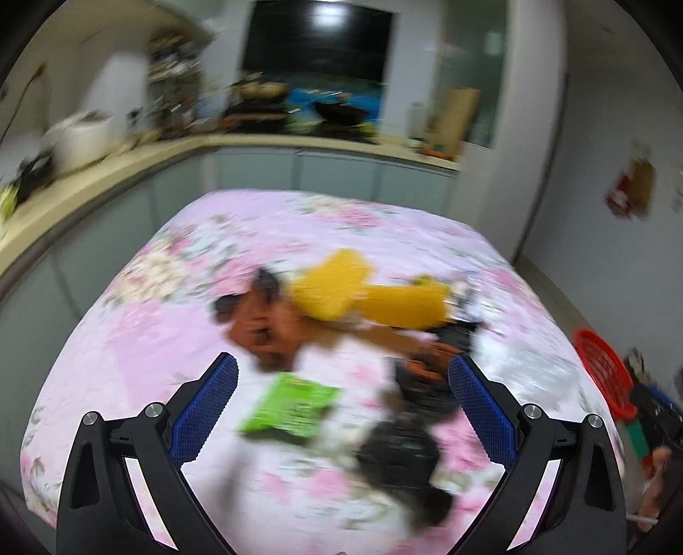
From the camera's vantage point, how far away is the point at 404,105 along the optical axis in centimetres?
135.4

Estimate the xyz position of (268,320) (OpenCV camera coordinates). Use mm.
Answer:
(-57, 29, 200)

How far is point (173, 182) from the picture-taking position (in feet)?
2.441

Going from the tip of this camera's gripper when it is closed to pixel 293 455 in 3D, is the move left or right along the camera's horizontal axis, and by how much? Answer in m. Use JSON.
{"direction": "left", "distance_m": 0.032}

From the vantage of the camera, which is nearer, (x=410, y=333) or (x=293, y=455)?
(x=293, y=455)

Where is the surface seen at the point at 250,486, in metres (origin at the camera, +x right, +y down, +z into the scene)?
(-0.058, 0.130, 0.124)

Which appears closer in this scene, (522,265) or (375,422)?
(375,422)

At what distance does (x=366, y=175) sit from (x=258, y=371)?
1.065 meters

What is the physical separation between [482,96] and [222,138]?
116.5 cm

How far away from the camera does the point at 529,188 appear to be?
0.893m

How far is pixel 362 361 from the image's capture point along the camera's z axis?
0.229 meters

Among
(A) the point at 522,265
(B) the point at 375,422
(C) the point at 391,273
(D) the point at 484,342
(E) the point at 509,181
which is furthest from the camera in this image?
(A) the point at 522,265

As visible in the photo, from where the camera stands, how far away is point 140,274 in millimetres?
268

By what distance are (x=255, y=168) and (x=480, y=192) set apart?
0.961 metres

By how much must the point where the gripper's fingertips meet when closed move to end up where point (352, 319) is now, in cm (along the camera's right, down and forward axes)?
(1.0, -0.2, 10.9)

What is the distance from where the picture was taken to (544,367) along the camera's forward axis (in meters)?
0.232

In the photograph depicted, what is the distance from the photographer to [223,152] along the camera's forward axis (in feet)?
3.138

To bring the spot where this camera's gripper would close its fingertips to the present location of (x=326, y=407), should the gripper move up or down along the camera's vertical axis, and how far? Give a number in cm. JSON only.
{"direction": "down", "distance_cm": 5.0}

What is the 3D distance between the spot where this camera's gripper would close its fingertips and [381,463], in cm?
7.7

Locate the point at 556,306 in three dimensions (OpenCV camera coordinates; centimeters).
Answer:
(177.2, 19.0, 162.2)

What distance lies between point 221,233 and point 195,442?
14.16 inches

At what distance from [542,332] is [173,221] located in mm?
611

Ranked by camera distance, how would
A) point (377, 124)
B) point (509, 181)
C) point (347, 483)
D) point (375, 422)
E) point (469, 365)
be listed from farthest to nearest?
point (377, 124) > point (509, 181) > point (375, 422) > point (347, 483) > point (469, 365)

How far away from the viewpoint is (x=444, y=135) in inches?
44.08

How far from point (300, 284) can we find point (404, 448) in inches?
5.80

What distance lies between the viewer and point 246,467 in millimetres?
134

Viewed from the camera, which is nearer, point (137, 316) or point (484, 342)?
point (137, 316)
